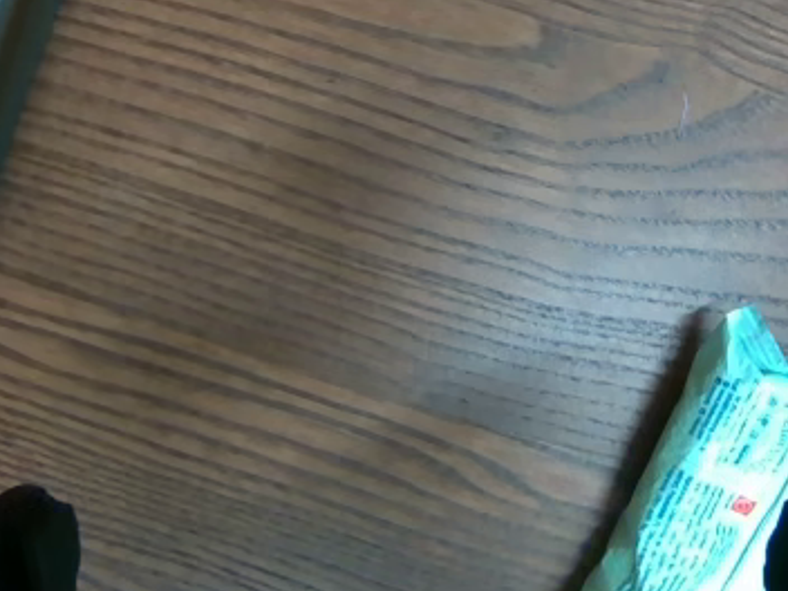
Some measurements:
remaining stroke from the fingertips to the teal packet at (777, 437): 0.074 m
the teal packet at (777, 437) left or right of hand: right
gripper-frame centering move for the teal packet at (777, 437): right by 0.092 m, down by 0.045 m
